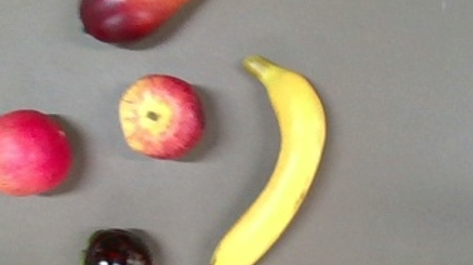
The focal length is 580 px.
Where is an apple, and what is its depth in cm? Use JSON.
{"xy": [159, 108], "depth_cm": 45.4}
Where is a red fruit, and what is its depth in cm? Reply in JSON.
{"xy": [21, 148], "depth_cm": 47.0}
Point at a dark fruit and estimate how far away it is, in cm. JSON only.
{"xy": [116, 264], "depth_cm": 48.7}
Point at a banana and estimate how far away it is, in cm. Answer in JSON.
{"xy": [255, 231], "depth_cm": 48.0}
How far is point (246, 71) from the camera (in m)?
0.501
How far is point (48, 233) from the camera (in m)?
0.545
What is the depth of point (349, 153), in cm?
49.7
